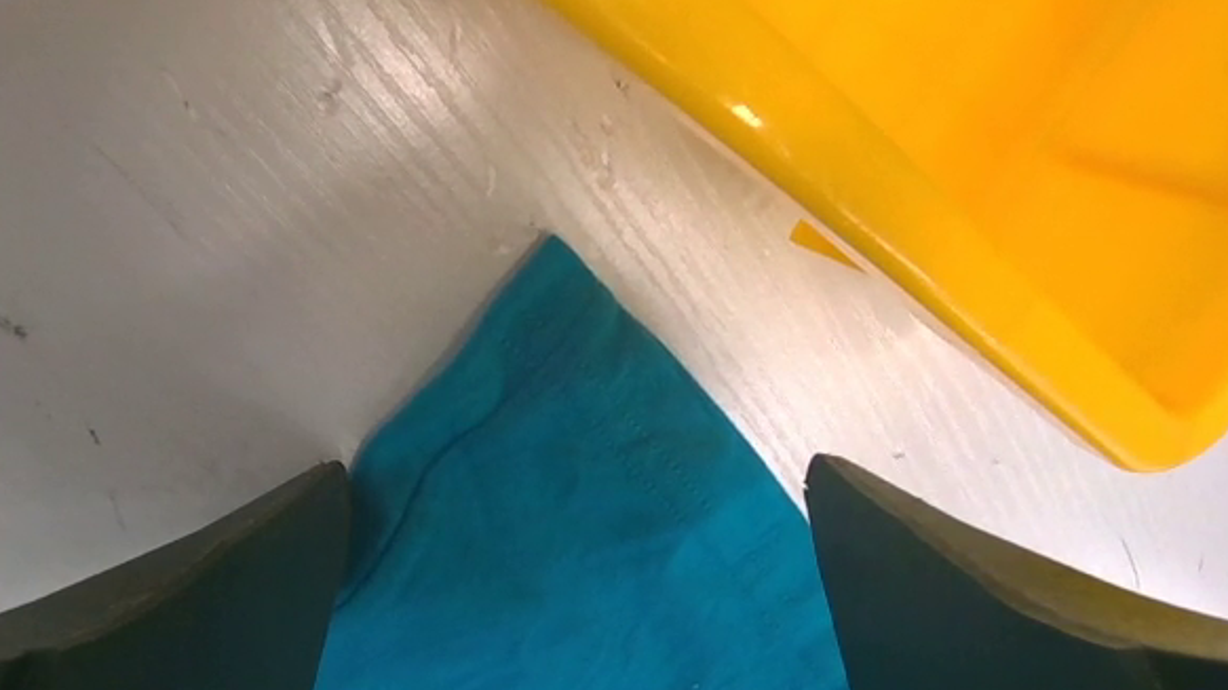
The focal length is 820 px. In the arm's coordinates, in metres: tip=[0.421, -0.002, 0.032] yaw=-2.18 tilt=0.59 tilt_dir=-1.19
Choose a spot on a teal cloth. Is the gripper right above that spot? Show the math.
Teal cloth: at (583, 672)
Going straight down, the gripper lands at: (546, 438)
Gap right in the picture ≈ 0.009 m
Gap up in the picture ≈ -0.065 m
Picture right, in the arm's axes = (cos(yaw), sin(yaw)) = (cos(-2.18), sin(-2.18)) = (-0.572, -0.820)
Picture up, in the arm's axes = (-sin(yaw), cos(yaw)) = (0.820, -0.572)
Move = gap right * picture right + gap up * picture up = 0.009 * (-0.572, -0.820) + (-0.065) * (0.820, -0.572) = (-0.058, 0.030) m
Target = tip + move = (0.421, -0.002) + (-0.058, 0.030) = (0.363, 0.028) m
Distance to move = sqrt((-0.058)^2 + 0.030^2) = 0.065 m
Lined up (within 0.02 m)? 0.065 >= 0.02, so no
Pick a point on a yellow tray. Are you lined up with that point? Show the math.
Yellow tray: at (990, 66)
Going straight down, the gripper lands at: (546, 438)
Gap right in the picture ≈ 0.098 m
Gap up in the picture ≈ 0.069 m
Picture right, in the arm's axes = (cos(yaw), sin(yaw)) = (cos(-2.18), sin(-2.18)) = (-0.572, -0.820)
Picture up, in the arm's axes = (-sin(yaw), cos(yaw)) = (0.820, -0.572)
Move = gap right * picture right + gap up * picture up = 0.098 * (-0.572, -0.820) + 0.069 * (0.820, -0.572) = (0.001, -0.120) m
Target = tip + move = (0.421, -0.002) + (0.001, -0.120) = (0.422, -0.122) m
Distance to move = sqrt(0.001^2 + (-0.120)^2) = 0.120 m
Lined up (within 0.02 m)? 0.120 >= 0.02, so no
